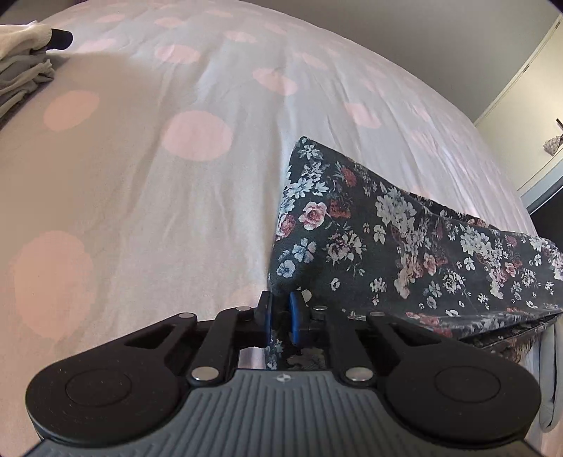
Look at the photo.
What distance is there between the spot at <371, 210> and the spot at <88, 210>?
A. 18.7 inches B. 27.4 inches C. 12.7 inches D. 8.7 inches
Answer: D
How far off is the spot at <130, 354> from the spot at <291, 191>?
A. 4.3 inches B. 6.6 inches C. 10.2 inches
Answer: B
how far is it the spot at <150, 167> to the spot at <254, 171>
A. 2.1 inches B. 1.2 inches C. 3.5 inches D. 5.9 inches
Answer: C
Work out how far the spot at <254, 171> is from the camera's viewpoint.
A. 18.8 inches B. 41.0 inches C. 8.7 inches
Answer: C
depth from camera for the spot at <291, 191>
A. 8.1 inches B. 3.7 inches C. 5.5 inches
Answer: A
Tell me how far into the scene the spot at <88, 210> sits, measured from the camera.
A. 11.7 inches B. 23.6 inches C. 2.9 inches D. 5.8 inches
Answer: D
How much distance separates the camera from the spot at <150, 167>?
A. 31.9 inches B. 15.2 inches C. 3.4 inches D. 7.2 inches
Answer: D
So is the spot at <371, 210> further from the camera than 4 inches, would you say?
A. Yes B. No
Answer: A
